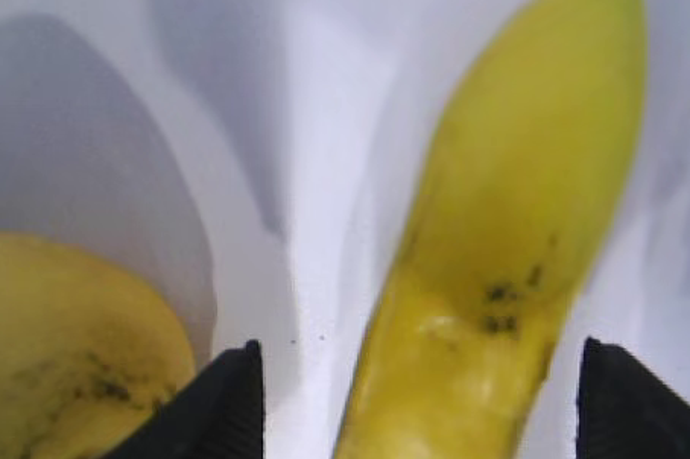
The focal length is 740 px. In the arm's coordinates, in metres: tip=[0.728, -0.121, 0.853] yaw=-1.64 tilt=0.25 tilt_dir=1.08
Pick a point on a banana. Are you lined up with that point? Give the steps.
Banana: pixel (532, 152)
Where the gripper would land: (418, 390)
Offset right in the image ≈ 0.016 m
Offset up in the image ≈ 0.038 m
Image right, in the arm's axes = (cos(yaw), sin(yaw)) = (cos(-1.64), sin(-1.64)) = (-0.069, -0.998)
Image up, in the arm's axes = (-sin(yaw), cos(yaw)) = (0.998, -0.069)
Move = offset right × image right + offset up × image up = 0.016 × (-0.069, -0.998) + 0.038 × (0.998, -0.069) = (0.037, -0.019) m
New position = tip + move = (0.728, -0.121) + (0.037, -0.019) = (0.765, -0.140) m
Length of the move = √(0.037² + (-0.019)²) = 0.042 m
Lined up (within 0.02 m)? 0.042 ≥ 0.02, so no
